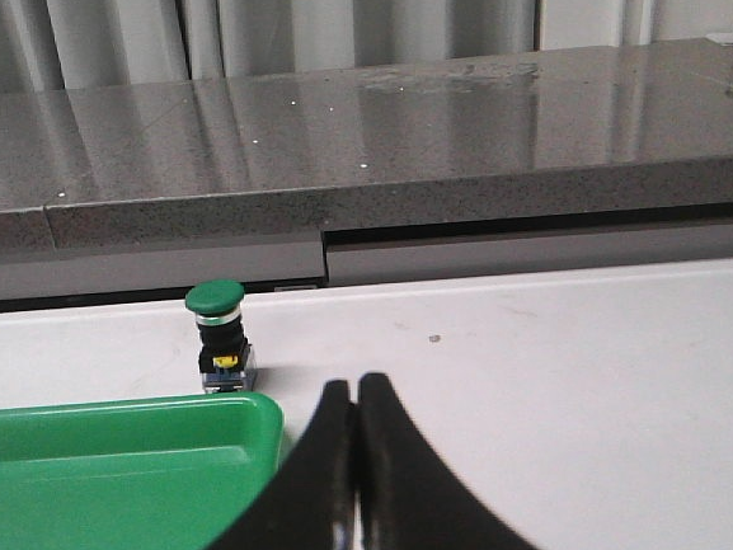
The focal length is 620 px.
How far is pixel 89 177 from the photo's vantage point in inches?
23.11

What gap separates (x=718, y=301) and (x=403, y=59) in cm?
78.4

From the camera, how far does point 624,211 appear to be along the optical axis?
21.31 inches

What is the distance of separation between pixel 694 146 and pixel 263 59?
77.5cm

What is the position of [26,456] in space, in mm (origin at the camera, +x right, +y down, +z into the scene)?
(-210, 112, 389)

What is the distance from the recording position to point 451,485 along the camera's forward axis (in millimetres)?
79

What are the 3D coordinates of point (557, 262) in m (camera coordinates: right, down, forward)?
(0.170, -0.012, 0.566)

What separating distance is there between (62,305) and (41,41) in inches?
27.84

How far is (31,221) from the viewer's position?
517 mm

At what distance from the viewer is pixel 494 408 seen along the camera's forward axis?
40.6 cm

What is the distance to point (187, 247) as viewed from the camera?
543mm

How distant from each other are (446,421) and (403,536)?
1.114 ft

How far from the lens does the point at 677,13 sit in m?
1.08

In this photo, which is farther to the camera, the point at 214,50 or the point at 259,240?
the point at 214,50

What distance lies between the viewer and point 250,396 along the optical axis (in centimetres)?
38.9

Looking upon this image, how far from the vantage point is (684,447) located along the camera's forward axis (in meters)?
0.37

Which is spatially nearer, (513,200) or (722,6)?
(513,200)

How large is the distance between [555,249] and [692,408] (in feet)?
0.65

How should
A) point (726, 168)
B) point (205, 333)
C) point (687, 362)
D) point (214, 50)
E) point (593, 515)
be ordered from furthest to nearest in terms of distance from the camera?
point (214, 50)
point (726, 168)
point (687, 362)
point (205, 333)
point (593, 515)

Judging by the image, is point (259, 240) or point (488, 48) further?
point (488, 48)

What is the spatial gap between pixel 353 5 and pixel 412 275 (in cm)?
65.5

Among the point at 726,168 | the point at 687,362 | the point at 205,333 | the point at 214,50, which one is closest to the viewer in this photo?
the point at 205,333

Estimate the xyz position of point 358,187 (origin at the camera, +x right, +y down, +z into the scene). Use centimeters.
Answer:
(-0.6, -7.2, 51.1)
